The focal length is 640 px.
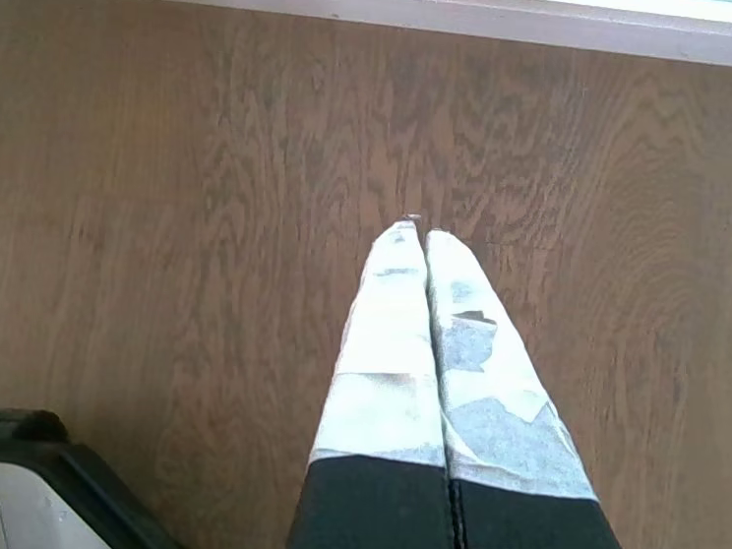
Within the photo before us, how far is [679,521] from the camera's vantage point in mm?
645

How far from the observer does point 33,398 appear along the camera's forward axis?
2.170ft

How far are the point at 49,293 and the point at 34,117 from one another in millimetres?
196

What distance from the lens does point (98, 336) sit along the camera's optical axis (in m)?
0.668

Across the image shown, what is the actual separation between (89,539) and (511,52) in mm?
608

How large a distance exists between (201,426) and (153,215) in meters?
0.230

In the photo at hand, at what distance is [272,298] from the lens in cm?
67.0

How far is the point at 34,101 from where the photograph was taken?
2.283 ft

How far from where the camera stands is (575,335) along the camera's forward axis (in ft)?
2.179

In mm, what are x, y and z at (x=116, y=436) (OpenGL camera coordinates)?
(-261, -169, -656)

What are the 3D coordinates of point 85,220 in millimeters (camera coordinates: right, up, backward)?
(-304, 58, -681)

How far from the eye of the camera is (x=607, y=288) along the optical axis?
2.195 feet

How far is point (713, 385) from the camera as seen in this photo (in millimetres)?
660

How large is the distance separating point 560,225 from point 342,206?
232 millimetres

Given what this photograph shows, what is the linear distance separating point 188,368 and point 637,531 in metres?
0.492

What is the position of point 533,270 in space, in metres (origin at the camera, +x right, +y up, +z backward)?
(0.177, 0.005, -0.671)

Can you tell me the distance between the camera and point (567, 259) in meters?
0.672

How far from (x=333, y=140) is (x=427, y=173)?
0.108m
